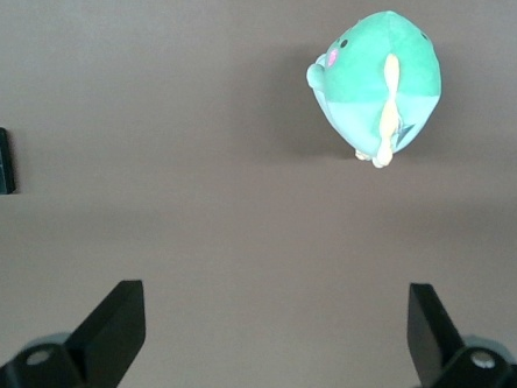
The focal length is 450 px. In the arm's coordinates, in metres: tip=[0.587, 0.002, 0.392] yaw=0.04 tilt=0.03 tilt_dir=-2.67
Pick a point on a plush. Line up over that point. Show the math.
Plush: pixel (375, 82)
Spot straight below the gripper: (306, 138)
Offset right in the picture ≈ 0.061 m
Offset up in the picture ≈ 0.072 m
Picture right, in the arm's axes = (cos(yaw), sin(yaw)) = (cos(0.04), sin(0.04)) = (0.999, 0.040)
Picture up, in the arm's axes = (-sin(yaw), cos(yaw)) = (-0.040, 0.999)
Move = offset right × picture right + offset up × picture up = 0.061 × (0.999, 0.040) + 0.072 × (-0.040, 0.999) = (0.058, 0.074) m
Target = tip + move = (0.587, 0.002) + (0.058, 0.074) = (0.645, 0.076) m
Distance to move = √(0.058² + 0.074²) = 0.094 m
Already lined up (within 0.02 m)? 0.094 ≥ 0.02, so no
